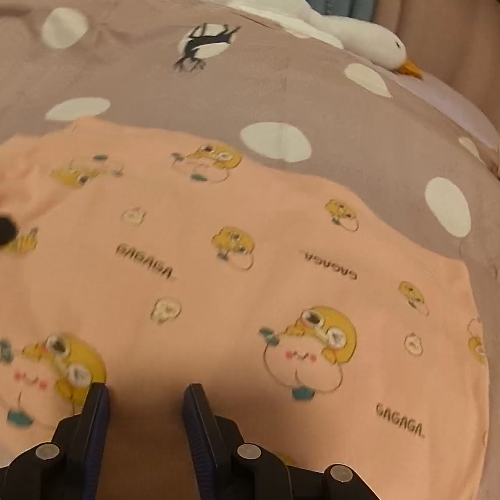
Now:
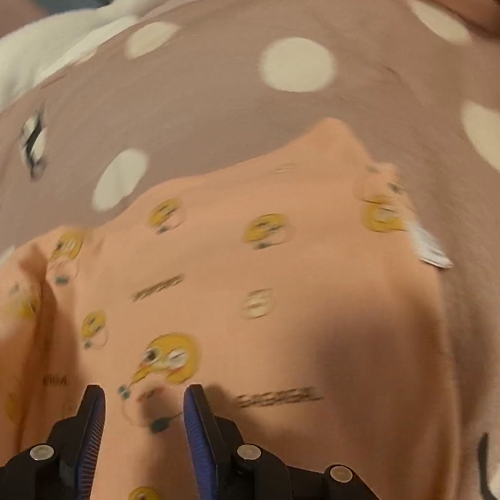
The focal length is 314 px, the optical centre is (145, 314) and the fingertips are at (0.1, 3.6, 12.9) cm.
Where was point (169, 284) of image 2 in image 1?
[343, 272]
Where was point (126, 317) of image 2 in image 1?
[287, 264]
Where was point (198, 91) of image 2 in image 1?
[377, 149]
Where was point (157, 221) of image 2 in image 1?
[333, 211]
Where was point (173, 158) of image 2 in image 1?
[334, 172]
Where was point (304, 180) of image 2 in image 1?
[437, 286]
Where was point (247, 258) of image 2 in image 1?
[403, 304]
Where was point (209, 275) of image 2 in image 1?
[376, 292]
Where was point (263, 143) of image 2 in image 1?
[411, 233]
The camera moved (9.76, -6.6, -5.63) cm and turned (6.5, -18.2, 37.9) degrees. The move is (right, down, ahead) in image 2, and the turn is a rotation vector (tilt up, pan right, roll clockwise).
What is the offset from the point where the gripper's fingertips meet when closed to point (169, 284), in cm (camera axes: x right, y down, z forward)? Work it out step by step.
Same point in image 1: (343, 272)
Lens distortion: too large to triangulate
Estimated depth ~ 16.9 cm
Right of the camera = (x - centre x) * depth / focal length = (169 - 145) * 16.9 / 314 = 1.3 cm
Down from the camera = (y - centre y) * depth / focal length = (284 - 314) * 16.9 / 314 = -1.6 cm
Offset = (right, down, depth) - fingertips = (1.3, -1.6, 16.9) - (0.1, 3.6, 12.9) = (1.2, -5.2, 4.0) cm
If I closed now, would that point be between the fingertips? no
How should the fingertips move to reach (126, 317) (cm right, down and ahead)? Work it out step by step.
Same point in image 1: (287, 264)
Lens distortion: large, but it has little effect on this depth
Corrected for the turn = (287, 264) rotated by (-6.5, 18.2, -37.9) degrees = (352, 168)
Parallax in x = 352 - 126 = 226 px
Pixels from centre = 352 - 145 = 207 px
Depth = (focal length * move right - pixels from centre * move ahead) / parallax = (314 * 9.76 - 207 * (-5.63)) / 226 = (3064.64 - (-1165.41)) / 226 = 4230.05 / 226 = 18.7 cm
Right of the camera = (x - centre x) * depth / focal length = (126 - 145) * 18.7 / 314 = -1.1 cm
Down from the camera = (y - centre y) * depth / focal length = (317 - 314) * 18.7 / 314 = 0.2 cm
Offset = (right, down, depth) - fingertips = (-1.1, 0.2, 18.7) - (0.1, 3.6, 12.9) = (-1.2, -3.4, 5.8) cm
If I closed now, would that point be between the fingertips? no
